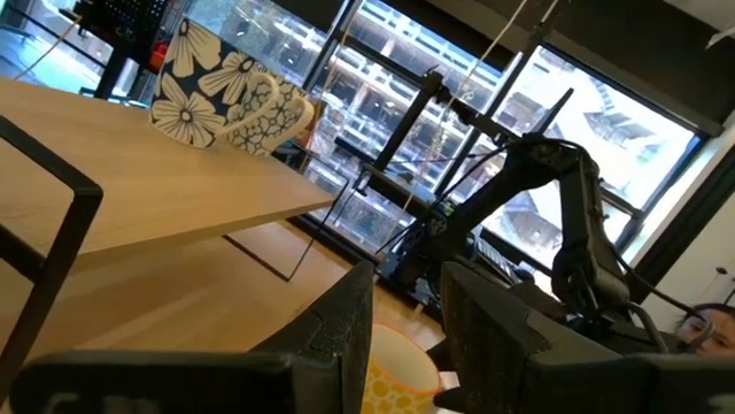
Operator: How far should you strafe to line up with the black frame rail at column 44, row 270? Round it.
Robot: left 14 cm
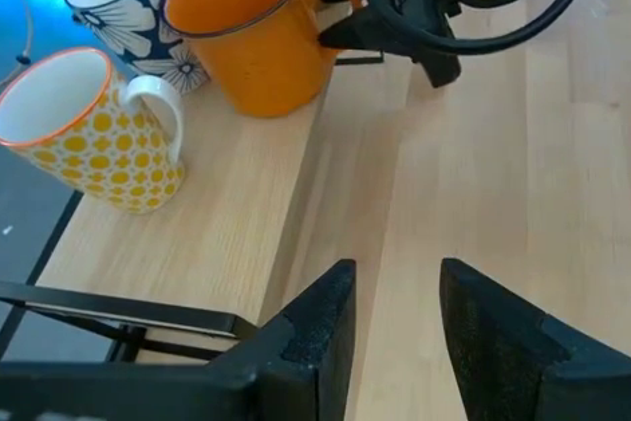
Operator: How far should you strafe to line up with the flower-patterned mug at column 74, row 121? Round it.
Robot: left 18 cm
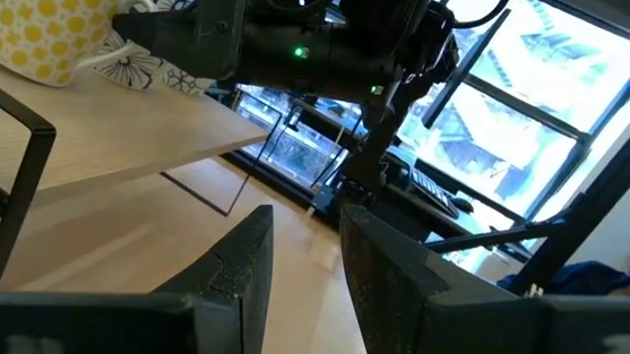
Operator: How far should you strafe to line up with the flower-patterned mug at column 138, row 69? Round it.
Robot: left 15 cm
